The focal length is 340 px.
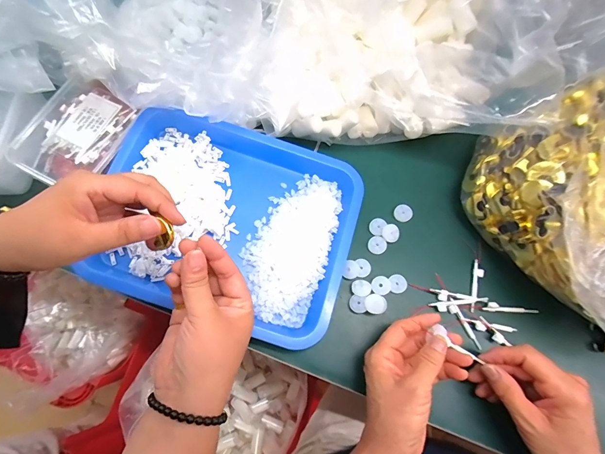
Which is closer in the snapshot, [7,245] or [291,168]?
[7,245]

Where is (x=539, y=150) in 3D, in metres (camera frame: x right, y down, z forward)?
(0.225, -0.073, 0.343)

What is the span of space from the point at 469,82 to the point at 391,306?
26.4cm

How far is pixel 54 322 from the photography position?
0.739 metres

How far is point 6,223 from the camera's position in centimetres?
22.7

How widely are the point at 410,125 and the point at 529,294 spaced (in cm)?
23.3

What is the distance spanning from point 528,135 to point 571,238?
0.111m

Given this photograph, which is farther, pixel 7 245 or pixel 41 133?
pixel 41 133

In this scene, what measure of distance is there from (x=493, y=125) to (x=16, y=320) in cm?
53.2

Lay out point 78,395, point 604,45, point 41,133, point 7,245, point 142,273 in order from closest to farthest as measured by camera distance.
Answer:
point 7,245 < point 142,273 < point 41,133 < point 604,45 < point 78,395

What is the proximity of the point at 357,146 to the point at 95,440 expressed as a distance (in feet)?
2.194

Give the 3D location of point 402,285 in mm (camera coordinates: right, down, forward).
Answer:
(110, 65, 388)

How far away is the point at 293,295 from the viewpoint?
1.223 feet

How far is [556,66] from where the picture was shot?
0.334 m

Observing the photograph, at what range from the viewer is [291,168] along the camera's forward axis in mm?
428

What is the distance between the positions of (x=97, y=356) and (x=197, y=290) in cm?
60.4

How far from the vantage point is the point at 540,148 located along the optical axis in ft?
1.123

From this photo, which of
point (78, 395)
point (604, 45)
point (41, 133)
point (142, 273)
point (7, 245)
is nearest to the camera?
point (7, 245)

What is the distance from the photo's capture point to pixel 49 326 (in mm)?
733

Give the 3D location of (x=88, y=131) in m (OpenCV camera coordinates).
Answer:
(-0.259, -0.115, 0.389)

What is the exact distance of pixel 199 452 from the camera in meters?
0.232

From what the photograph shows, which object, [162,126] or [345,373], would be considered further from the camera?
[162,126]

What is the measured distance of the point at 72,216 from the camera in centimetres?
23.5
